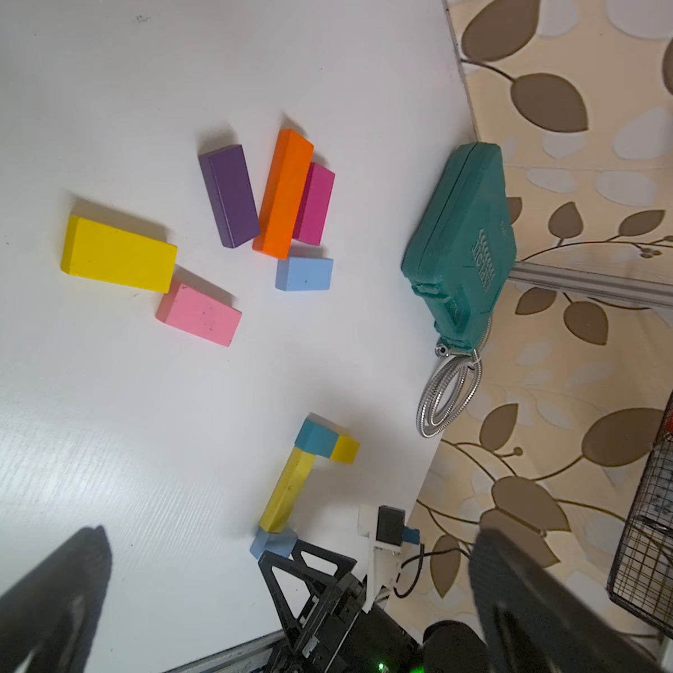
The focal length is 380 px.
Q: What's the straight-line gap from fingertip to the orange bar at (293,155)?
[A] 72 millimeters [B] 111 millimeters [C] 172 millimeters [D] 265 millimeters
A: [D]
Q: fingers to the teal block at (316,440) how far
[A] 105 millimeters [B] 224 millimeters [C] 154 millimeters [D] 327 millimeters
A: [D]
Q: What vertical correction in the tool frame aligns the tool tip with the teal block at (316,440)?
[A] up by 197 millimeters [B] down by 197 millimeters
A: [B]
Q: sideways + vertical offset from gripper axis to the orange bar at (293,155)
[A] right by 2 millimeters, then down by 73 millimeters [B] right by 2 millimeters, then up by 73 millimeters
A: [B]
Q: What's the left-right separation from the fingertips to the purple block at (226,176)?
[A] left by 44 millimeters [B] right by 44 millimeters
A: [A]
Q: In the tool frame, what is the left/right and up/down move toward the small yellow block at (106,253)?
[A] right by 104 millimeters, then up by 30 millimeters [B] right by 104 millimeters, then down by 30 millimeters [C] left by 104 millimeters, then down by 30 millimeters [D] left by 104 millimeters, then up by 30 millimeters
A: [D]
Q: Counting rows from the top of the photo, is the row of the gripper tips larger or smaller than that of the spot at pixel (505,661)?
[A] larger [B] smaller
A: [B]
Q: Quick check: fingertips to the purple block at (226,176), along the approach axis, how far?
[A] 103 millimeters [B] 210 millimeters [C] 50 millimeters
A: [B]
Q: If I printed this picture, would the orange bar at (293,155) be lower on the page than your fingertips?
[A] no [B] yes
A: [A]
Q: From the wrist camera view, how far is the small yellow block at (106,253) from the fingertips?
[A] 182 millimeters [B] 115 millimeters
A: [A]
